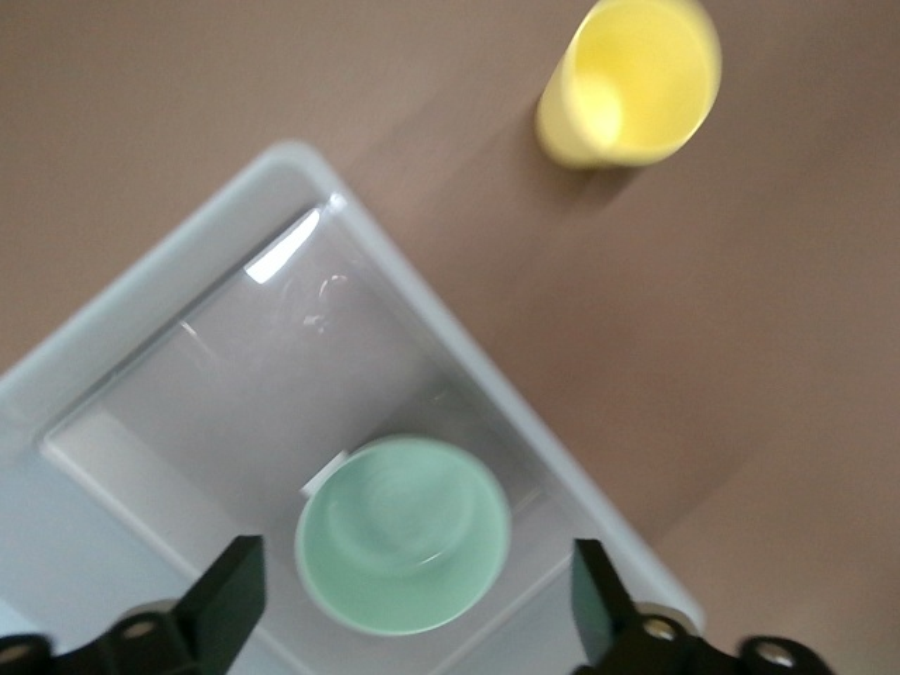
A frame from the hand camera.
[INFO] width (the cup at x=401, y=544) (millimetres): 123
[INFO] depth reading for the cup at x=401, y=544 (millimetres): 353
